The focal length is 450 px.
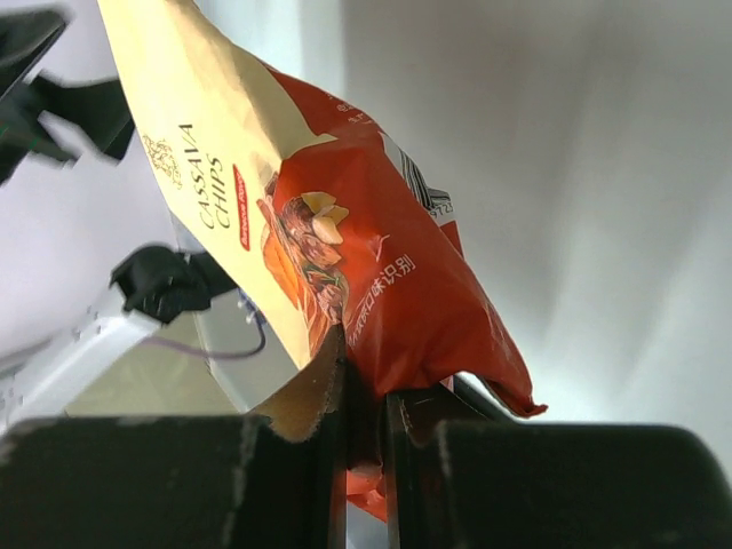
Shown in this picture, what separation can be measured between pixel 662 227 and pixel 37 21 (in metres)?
0.367

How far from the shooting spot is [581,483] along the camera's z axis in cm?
3.1

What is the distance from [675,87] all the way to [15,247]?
830 millimetres

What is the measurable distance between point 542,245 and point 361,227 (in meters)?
0.159

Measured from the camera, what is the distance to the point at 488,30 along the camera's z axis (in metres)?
0.220

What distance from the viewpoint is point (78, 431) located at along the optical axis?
1.33 inches

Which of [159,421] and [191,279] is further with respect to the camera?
[191,279]

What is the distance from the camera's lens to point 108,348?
1.673 ft

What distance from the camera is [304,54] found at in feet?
1.126

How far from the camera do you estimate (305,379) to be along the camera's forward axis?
9.6 cm

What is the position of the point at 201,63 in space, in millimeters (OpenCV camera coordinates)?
(-63, -79, 164)

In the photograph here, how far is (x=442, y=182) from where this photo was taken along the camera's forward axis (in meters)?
0.284

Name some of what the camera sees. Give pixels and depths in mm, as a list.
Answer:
- bag (344,257): 119 mm

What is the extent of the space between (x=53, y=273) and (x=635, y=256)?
83.0cm

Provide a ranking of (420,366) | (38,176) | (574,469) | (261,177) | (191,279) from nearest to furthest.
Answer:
1. (574,469)
2. (420,366)
3. (261,177)
4. (191,279)
5. (38,176)

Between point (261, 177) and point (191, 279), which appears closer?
point (261, 177)

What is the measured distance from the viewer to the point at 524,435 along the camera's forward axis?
33mm

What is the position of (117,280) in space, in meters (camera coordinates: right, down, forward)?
(-0.294, 0.004, 0.514)
